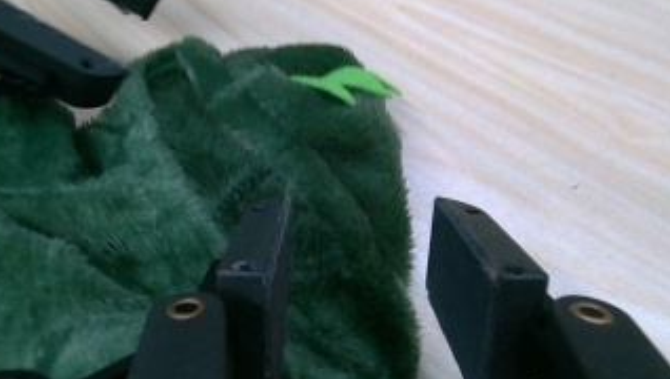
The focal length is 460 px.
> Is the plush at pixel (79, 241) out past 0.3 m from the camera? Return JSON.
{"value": false}
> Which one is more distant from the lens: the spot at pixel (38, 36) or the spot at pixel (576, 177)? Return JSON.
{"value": "spot at pixel (576, 177)"}
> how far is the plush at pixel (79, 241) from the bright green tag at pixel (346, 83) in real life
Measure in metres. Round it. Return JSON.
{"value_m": 0.09}
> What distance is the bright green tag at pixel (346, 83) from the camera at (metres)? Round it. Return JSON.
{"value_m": 0.14}
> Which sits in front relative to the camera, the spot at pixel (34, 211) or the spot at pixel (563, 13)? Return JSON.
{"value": "spot at pixel (34, 211)"}
